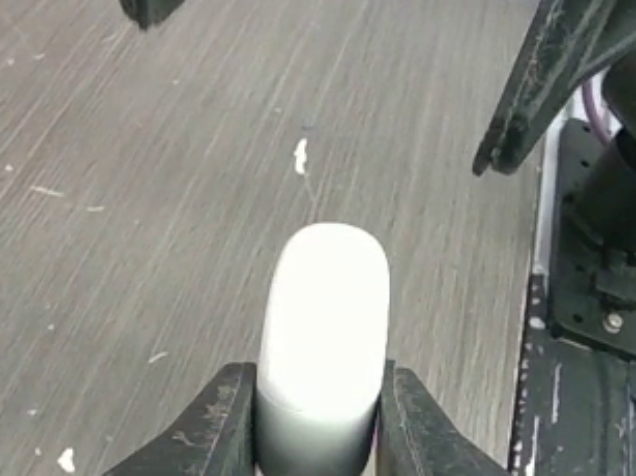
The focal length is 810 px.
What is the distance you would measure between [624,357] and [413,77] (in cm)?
24.5

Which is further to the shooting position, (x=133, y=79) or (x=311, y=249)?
(x=133, y=79)

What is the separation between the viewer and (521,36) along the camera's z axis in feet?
2.153

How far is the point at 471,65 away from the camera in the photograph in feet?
2.001

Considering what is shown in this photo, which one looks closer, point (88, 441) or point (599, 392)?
point (88, 441)

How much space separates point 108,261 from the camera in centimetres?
40.5

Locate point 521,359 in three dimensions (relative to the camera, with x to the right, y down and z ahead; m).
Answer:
(0.110, 0.066, 0.436)

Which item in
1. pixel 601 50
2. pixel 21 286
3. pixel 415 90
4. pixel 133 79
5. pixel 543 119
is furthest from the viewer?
pixel 415 90

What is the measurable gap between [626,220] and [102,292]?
0.986 ft

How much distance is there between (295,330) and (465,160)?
42.4cm

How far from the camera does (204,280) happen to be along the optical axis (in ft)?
1.353

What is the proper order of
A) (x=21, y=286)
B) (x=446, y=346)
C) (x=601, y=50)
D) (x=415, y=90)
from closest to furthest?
1. (x=601, y=50)
2. (x=21, y=286)
3. (x=446, y=346)
4. (x=415, y=90)

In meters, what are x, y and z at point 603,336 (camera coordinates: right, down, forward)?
(0.160, 0.055, 0.451)

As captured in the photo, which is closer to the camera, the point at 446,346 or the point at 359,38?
the point at 446,346

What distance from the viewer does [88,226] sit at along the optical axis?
416mm

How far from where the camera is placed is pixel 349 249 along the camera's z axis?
0.135m

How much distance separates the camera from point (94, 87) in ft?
1.592

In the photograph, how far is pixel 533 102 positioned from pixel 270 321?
0.052 metres

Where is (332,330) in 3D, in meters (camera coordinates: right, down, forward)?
(0.002, 0.014, 0.126)

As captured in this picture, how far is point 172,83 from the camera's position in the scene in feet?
1.659

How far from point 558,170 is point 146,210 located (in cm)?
27.6

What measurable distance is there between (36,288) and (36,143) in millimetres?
98

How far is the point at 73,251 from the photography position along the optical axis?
40.3 cm
